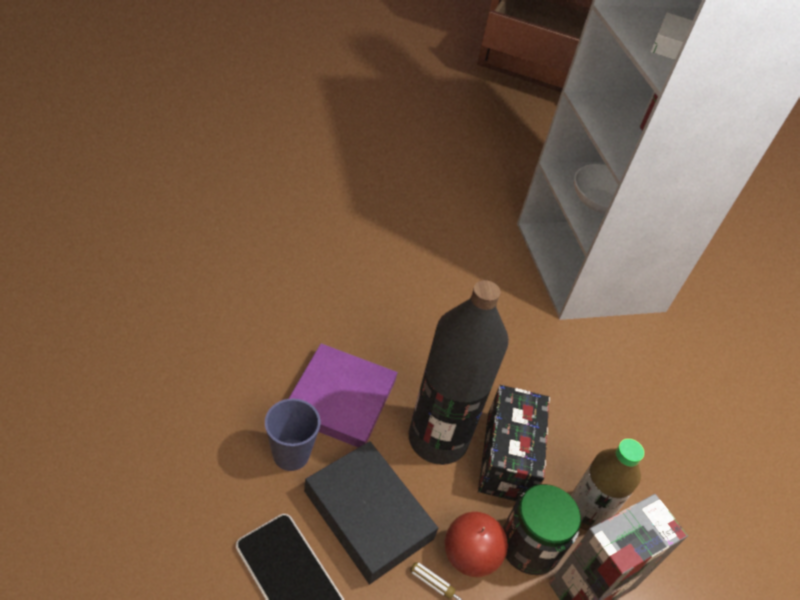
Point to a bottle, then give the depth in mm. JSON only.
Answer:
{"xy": [608, 483], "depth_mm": 886}

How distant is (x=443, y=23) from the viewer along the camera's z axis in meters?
1.86

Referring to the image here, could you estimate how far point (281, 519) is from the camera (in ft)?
3.00

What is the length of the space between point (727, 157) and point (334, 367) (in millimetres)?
628

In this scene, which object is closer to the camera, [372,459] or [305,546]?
[305,546]

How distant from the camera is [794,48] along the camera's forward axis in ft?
2.91

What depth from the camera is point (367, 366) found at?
107.2cm

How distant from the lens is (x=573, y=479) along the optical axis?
1018mm

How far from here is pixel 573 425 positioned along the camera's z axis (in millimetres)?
1079

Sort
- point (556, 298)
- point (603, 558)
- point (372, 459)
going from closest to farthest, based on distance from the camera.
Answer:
point (603, 558)
point (372, 459)
point (556, 298)

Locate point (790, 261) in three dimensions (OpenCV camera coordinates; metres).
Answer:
(0.756, -0.075, 1.405)

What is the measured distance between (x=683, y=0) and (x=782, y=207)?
640 millimetres

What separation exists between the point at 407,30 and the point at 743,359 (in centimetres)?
112.3

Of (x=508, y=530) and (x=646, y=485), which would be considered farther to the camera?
(x=646, y=485)

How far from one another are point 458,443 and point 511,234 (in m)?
0.51

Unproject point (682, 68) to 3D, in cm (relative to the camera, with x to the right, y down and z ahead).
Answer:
(34.1, -27.9, 87.6)

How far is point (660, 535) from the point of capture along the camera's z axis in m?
0.80

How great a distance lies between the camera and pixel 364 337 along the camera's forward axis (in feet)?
3.73
